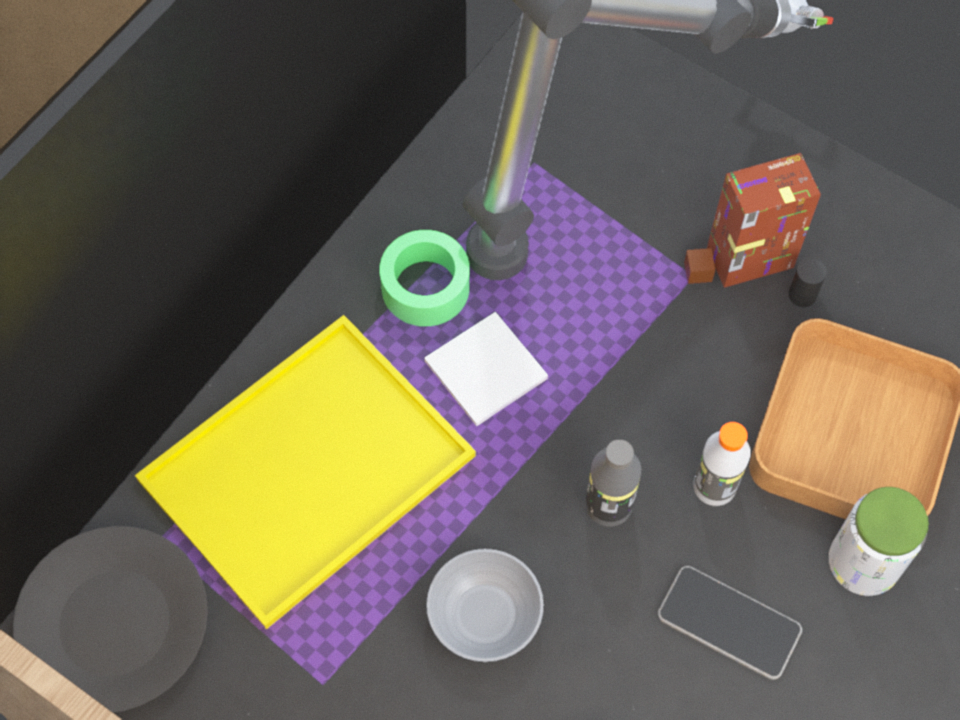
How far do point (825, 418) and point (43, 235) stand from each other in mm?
936

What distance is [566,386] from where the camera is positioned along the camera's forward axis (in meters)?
1.97

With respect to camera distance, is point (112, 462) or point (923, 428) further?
point (112, 462)

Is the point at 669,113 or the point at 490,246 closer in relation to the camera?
the point at 490,246

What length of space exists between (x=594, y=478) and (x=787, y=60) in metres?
1.41

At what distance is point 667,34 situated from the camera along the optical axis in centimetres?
298.7

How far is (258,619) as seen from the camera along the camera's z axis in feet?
6.04

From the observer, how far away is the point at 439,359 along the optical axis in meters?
1.98

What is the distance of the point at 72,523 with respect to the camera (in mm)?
2221

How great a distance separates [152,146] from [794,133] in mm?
842

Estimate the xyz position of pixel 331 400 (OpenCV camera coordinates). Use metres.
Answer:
(-0.180, 0.049, 1.961)

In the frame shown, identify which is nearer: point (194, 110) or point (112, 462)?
point (194, 110)

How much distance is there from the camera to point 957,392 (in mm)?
1948

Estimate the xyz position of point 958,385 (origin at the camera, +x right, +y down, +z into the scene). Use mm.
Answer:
(574, 31, 1943)

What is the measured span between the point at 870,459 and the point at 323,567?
661 millimetres

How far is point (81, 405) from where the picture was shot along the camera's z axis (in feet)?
6.74

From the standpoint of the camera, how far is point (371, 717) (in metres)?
1.79
